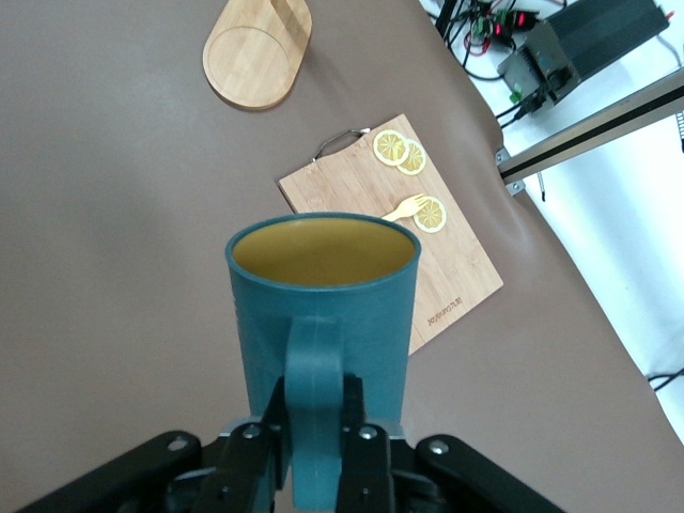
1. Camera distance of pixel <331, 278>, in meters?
0.201 m or so.
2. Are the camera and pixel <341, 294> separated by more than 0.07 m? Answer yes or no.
yes
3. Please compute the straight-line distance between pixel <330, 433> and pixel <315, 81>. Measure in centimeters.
Looks like 63.4 cm.
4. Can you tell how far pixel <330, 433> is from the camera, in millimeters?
125 mm.
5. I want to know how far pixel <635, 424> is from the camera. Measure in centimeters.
Approximately 75.4 cm.
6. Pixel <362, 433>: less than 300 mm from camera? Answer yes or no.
yes
